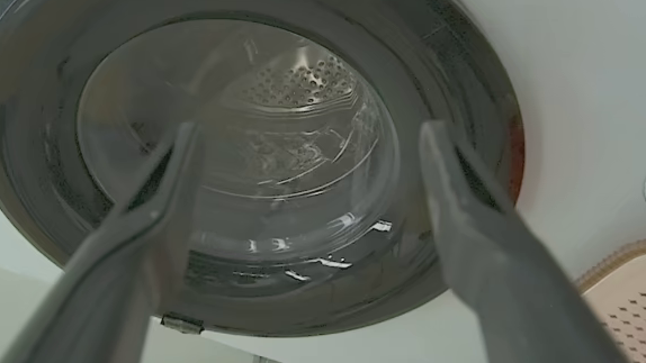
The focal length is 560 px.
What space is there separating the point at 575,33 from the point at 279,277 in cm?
39.3

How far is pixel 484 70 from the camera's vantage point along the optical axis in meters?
0.41

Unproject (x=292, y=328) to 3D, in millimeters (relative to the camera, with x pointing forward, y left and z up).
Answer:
(662, 38, -166)

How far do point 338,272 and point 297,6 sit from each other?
0.32 meters

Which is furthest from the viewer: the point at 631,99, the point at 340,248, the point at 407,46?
the point at 340,248

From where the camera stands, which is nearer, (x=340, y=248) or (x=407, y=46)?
(x=407, y=46)

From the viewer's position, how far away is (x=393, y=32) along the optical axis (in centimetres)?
39.6

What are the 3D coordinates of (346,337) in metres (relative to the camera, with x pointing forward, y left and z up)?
(0.727, -0.026, -0.193)

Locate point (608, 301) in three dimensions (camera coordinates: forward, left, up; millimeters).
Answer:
(555, -269, -113)

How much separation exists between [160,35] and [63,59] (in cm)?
8.2

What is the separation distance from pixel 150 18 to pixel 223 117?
0.566 ft

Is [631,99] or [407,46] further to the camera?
[631,99]

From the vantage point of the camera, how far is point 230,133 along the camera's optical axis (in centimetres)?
58.9

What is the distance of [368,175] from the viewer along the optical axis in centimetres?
59.8

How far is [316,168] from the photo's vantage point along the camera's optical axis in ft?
2.02

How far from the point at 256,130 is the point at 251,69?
7.9cm

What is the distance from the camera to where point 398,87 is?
0.44 metres

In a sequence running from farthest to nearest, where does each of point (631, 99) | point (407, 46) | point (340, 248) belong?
point (340, 248), point (631, 99), point (407, 46)

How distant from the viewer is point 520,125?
17.28 inches

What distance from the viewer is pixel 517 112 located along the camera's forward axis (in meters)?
0.43

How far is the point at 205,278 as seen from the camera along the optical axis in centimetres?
63.9

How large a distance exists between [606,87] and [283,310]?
40.2 centimetres
